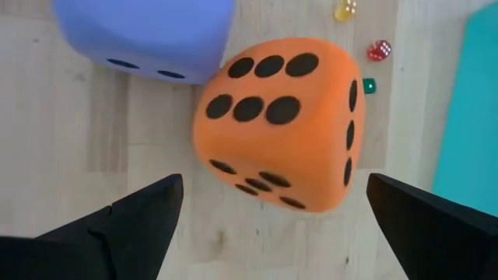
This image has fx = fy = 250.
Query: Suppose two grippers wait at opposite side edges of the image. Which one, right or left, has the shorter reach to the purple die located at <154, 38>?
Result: Left
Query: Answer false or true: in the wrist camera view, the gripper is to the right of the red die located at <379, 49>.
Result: False
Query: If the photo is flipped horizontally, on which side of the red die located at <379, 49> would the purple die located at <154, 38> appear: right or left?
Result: Right
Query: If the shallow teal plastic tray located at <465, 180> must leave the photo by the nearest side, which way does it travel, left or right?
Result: Right
